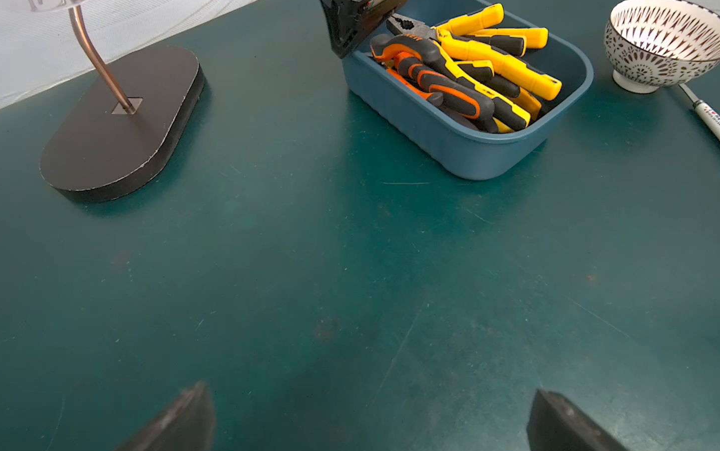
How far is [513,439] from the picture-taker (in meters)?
0.207

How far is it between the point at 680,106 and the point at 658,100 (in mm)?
21

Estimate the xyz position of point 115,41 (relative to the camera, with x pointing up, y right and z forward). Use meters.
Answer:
(0.224, -0.317, 0.444)

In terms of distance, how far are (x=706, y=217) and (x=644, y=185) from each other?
0.164 feet

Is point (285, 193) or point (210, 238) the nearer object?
point (210, 238)

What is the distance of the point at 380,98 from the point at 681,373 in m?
0.307

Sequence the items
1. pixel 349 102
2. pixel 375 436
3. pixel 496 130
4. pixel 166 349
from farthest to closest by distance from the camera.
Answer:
1. pixel 349 102
2. pixel 496 130
3. pixel 166 349
4. pixel 375 436

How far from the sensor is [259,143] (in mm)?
352

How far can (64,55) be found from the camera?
41.7 cm

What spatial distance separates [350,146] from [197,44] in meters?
0.284

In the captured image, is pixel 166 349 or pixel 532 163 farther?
pixel 532 163

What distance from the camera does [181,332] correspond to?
0.256 m

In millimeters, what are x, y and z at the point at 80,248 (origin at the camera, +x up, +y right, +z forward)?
(-18, -241, 299)

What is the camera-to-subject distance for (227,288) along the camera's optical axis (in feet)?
0.891

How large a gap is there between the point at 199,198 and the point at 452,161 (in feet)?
0.772

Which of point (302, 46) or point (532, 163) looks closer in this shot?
point (532, 163)

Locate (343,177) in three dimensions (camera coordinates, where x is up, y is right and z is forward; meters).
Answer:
(0.044, -0.015, 0.322)

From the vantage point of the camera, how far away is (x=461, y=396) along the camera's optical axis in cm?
22.1

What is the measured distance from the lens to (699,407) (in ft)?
0.680

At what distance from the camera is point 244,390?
0.762ft

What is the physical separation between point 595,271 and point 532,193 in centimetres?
7.9

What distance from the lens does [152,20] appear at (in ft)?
1.507

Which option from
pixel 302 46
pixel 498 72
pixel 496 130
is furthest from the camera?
pixel 302 46
